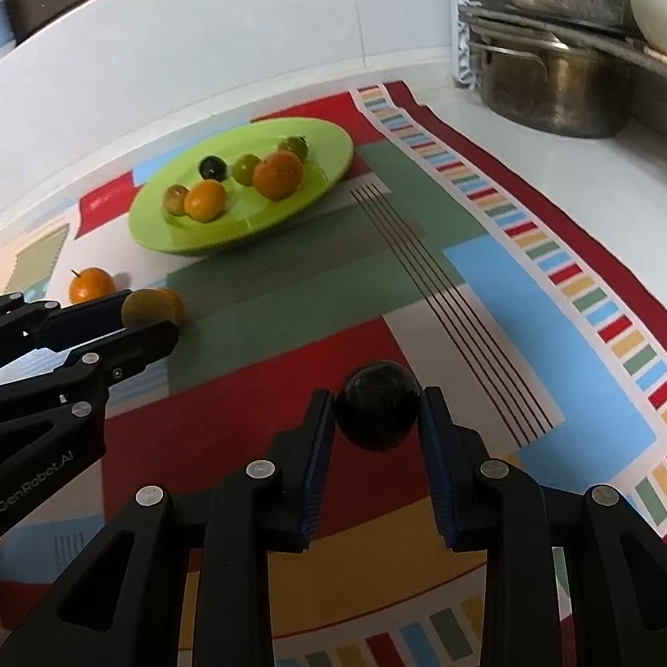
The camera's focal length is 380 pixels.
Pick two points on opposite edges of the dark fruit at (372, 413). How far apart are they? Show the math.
Real size ≈ 2.8 cm
Edges: (355, 443), (401, 366)
Apparent size = sqrt((401 - 355)^2 + (443 - 366)^2) = 90 px
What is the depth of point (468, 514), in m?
0.064
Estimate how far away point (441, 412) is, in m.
0.096
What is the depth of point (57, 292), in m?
0.262
